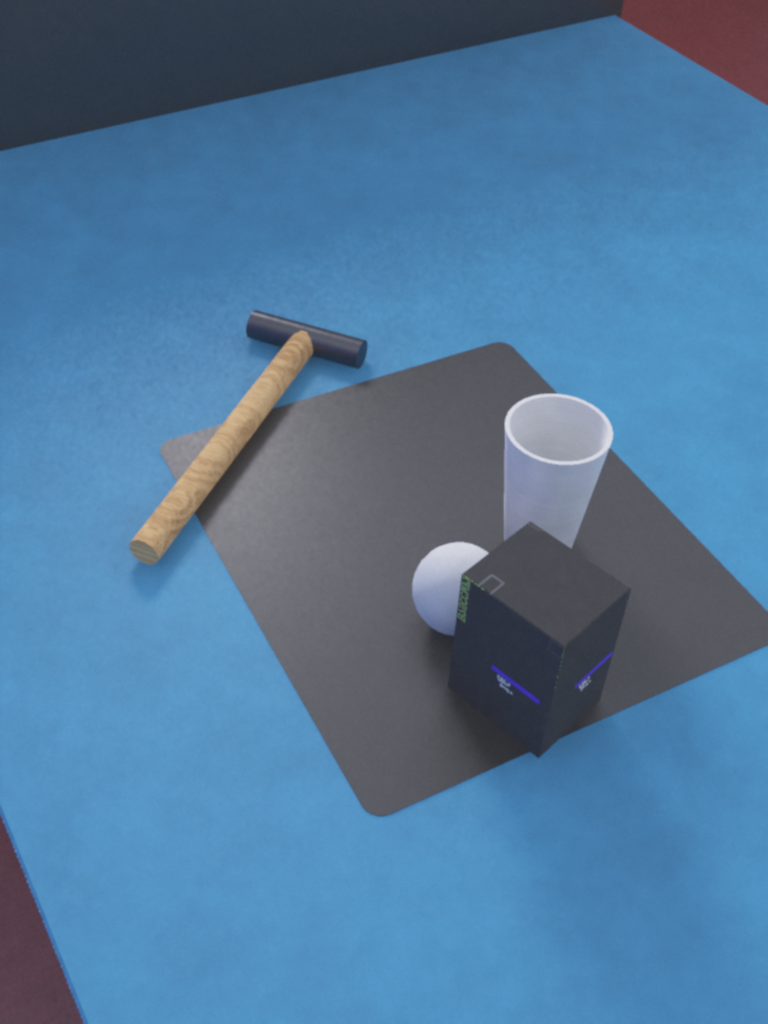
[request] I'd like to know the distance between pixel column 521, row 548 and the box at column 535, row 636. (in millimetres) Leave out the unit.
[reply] 66
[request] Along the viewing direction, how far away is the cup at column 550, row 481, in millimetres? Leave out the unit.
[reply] 827
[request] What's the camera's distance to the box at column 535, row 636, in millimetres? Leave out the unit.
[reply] 708
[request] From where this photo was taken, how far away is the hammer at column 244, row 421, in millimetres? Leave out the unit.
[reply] 972
